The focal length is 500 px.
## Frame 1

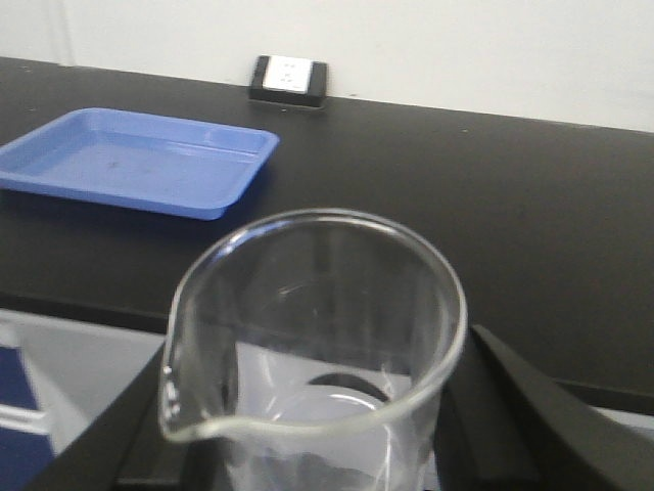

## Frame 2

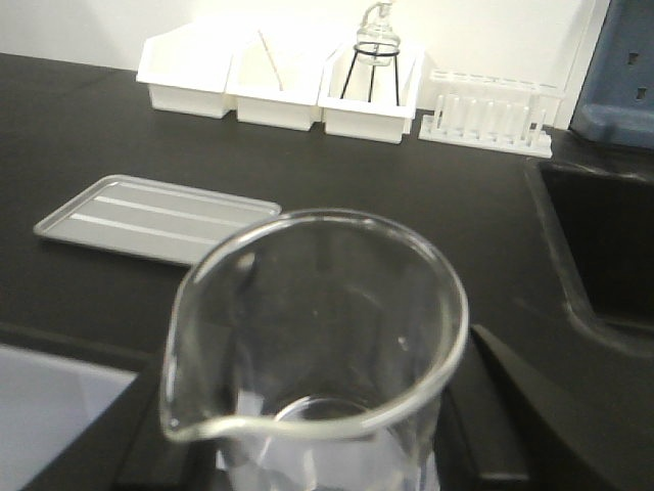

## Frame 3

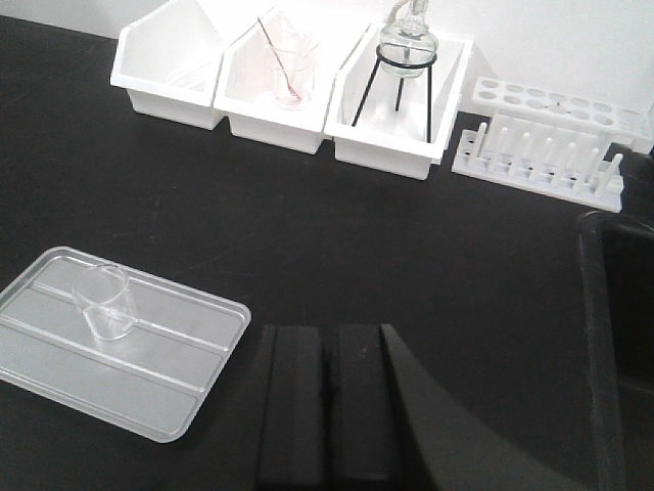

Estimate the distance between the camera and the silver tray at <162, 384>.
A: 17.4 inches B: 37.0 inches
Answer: A
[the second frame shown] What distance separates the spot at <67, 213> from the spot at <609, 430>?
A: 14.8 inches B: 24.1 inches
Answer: B
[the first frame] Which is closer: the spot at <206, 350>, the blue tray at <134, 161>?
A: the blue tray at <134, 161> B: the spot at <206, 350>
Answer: B
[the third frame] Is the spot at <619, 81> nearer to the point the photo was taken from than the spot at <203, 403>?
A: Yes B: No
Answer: B
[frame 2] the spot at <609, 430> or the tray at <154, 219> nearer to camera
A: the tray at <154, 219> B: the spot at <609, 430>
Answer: B
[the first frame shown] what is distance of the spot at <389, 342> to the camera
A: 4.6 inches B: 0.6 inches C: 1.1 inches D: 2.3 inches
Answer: A
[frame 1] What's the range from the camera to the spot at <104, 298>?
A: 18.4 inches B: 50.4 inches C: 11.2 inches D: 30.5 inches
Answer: A
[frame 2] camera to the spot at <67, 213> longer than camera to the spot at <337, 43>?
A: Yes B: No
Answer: B
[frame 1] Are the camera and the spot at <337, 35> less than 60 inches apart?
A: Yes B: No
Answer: A
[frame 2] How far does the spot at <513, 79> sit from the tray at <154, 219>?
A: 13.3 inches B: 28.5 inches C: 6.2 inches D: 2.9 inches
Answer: B
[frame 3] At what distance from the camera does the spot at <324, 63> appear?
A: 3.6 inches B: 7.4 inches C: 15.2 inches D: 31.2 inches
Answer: D
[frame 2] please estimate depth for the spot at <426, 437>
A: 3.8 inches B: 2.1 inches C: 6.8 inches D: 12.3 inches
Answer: A
